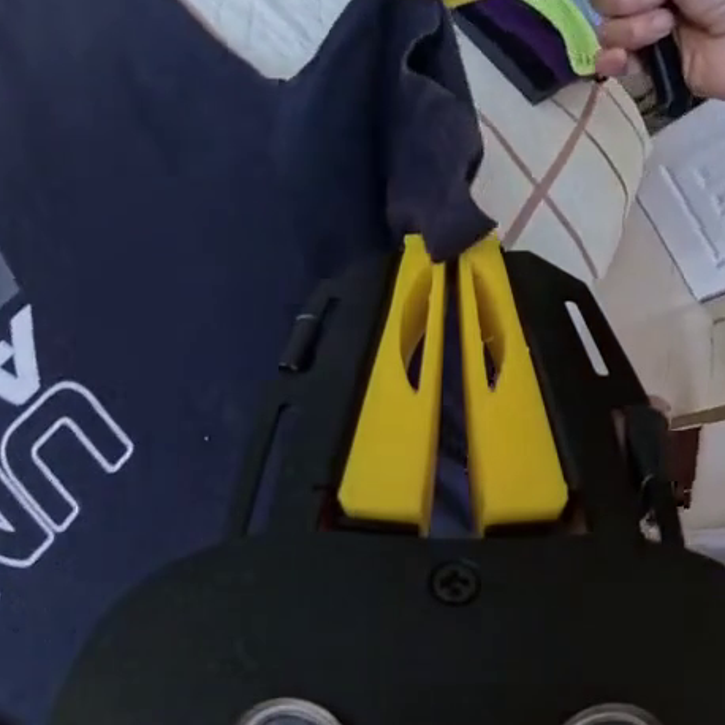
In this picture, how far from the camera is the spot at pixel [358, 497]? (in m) 0.072 m
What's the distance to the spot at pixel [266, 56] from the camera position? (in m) 0.253 m
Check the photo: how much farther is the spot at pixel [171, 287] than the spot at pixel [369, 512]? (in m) 0.129 m
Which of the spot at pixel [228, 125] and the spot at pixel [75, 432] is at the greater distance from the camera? The spot at pixel [228, 125]
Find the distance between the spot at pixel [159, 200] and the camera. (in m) 0.202 m
